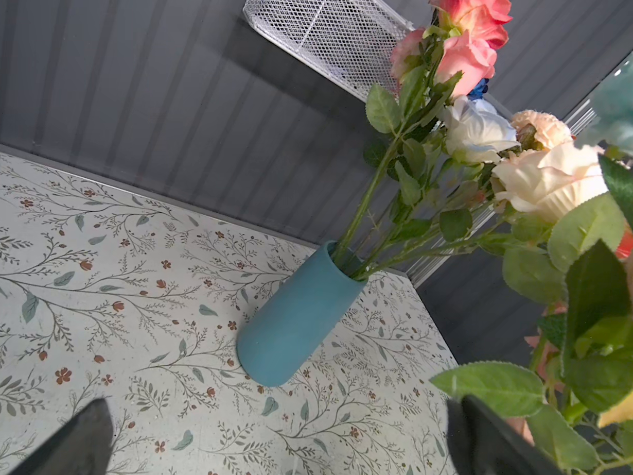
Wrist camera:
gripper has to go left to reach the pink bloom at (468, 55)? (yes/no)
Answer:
no
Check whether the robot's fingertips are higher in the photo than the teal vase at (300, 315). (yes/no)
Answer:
no
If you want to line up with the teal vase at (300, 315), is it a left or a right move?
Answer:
right
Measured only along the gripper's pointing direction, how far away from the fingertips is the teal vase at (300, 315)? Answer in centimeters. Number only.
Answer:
28.1
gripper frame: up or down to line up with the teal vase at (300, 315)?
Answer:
down
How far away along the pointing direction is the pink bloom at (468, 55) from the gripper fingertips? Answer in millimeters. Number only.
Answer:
295
